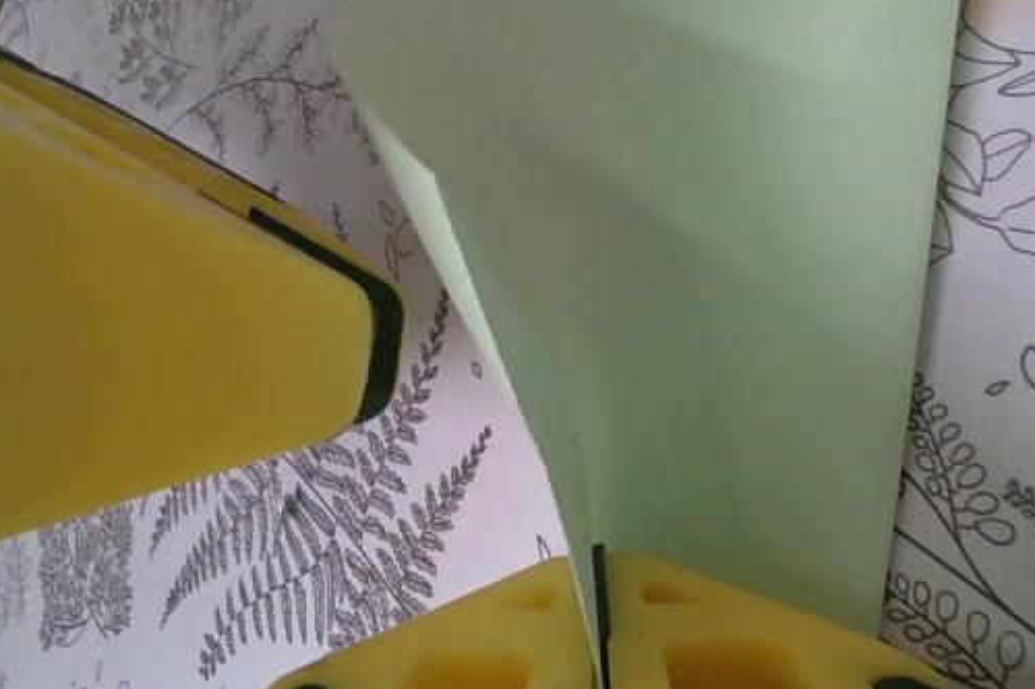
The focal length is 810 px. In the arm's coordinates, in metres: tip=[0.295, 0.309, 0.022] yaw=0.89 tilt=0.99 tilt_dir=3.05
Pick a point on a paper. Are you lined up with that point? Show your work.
Paper: at (669, 106)
Spot straight below the gripper: (650, 587)
Gap right in the image ~ 0.013 m
Gap up in the image ~ 0.059 m
Image right, in the arm's axes = (cos(yaw), sin(yaw)) = (cos(0.89), sin(0.89)) = (0.629, 0.777)
Image up, in the arm's axes = (-sin(yaw), cos(yaw)) = (-0.777, 0.629)
Move = gap right * image right + gap up * image up = 0.013 * (0.629, 0.777) + 0.059 * (-0.777, 0.629) = (-0.038, 0.047) m
Target = tip + move = (0.295, 0.309) + (-0.038, 0.047) = (0.257, 0.356) m
Length of the move = sqrt((-0.038)**2 + 0.047**2) = 0.060 m
Lined up (within 0.02 m)? 0.060 >= 0.02, so no
